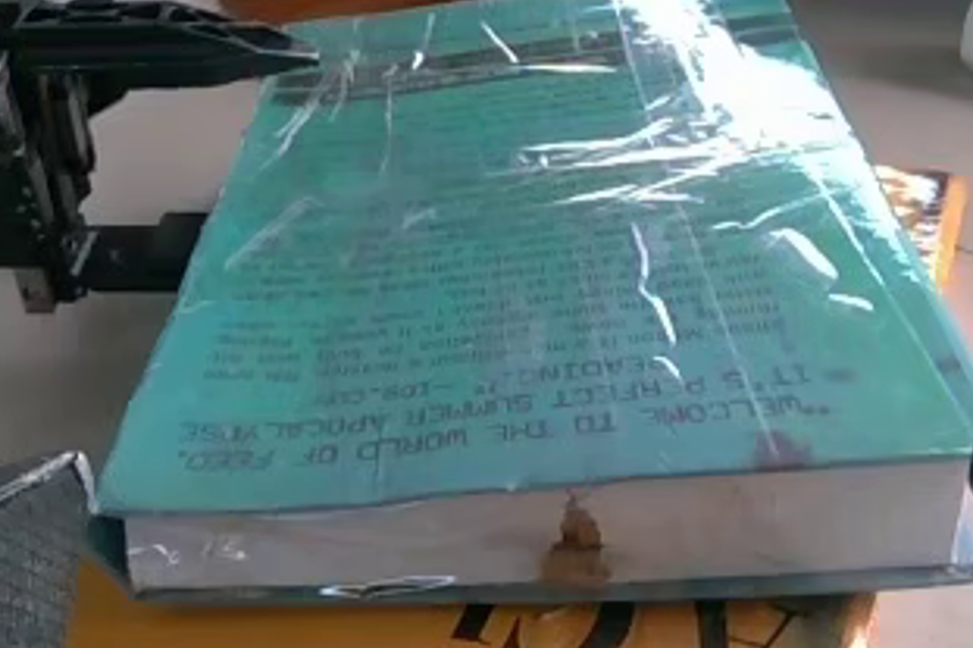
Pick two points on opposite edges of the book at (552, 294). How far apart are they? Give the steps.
True size ≈ 15.2 cm
Edge pixels: (177, 310), (931, 278)
Size in pixels = √((931 - 177)² + (310 - 278)²) = 755 px
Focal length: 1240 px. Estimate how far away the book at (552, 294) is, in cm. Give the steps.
Distance = focal length · true size / size in pixels = 1240 · 15.2 / 755 = 25.0 cm
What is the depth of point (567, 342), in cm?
23.3
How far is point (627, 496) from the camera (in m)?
0.205
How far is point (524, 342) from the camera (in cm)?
23.5
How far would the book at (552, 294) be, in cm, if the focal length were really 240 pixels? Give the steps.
Distance = focal length · true size / size in pixels = 240 · 15.2 / 755 = 4.8 cm
